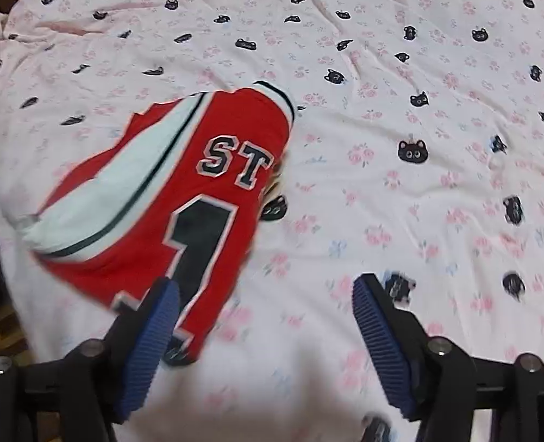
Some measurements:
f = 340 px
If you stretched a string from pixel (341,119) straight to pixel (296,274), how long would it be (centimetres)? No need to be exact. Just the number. 19
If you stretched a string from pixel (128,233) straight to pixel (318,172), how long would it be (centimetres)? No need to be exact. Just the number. 17
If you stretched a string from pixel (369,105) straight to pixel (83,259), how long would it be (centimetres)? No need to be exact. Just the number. 33
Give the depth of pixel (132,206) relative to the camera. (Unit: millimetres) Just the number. 202
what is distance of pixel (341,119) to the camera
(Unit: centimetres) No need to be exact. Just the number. 34
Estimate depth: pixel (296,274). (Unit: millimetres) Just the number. 234
